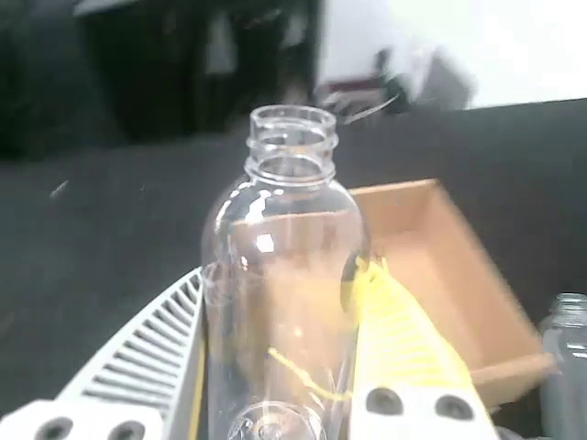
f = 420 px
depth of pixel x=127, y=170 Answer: 19.2 in
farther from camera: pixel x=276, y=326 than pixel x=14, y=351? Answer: no
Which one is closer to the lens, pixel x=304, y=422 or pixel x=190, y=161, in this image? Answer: pixel x=304, y=422
